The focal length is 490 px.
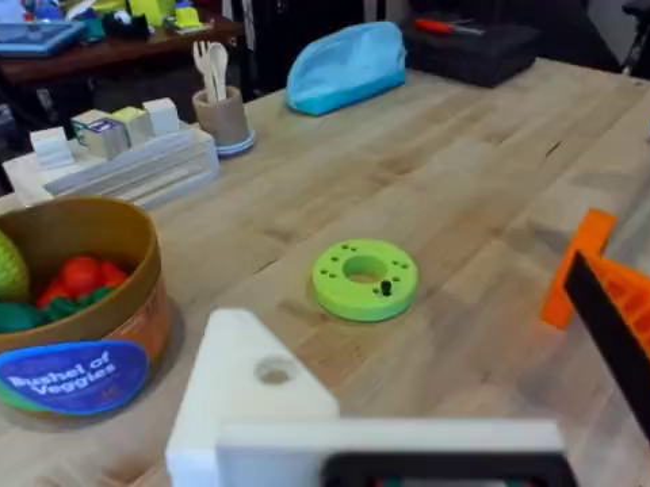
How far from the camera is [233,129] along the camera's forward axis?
60.8 centimetres

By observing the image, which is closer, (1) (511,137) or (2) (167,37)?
(1) (511,137)

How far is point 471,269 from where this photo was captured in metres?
0.44

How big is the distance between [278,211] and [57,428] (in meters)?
0.28

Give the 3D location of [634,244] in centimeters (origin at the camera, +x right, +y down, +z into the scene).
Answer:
(29.5, 0.1, 46.3)

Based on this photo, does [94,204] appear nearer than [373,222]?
Yes

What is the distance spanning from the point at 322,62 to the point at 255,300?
0.42 meters

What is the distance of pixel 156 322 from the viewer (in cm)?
32.9

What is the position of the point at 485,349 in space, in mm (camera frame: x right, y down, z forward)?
(121, 80, 368)

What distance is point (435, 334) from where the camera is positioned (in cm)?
38.0

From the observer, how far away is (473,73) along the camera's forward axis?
0.79 m

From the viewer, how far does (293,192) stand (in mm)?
551

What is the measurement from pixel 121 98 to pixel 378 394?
3.03 metres

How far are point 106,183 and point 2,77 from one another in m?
1.09

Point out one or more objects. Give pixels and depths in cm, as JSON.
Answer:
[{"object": "red tomato toy", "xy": [80, 276], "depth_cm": 34.4}, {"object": "dark green vegetable", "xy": [0, 318], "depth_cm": 28.1}]

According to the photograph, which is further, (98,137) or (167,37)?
(167,37)

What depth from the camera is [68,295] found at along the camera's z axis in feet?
1.11

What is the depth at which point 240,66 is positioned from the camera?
2905 millimetres
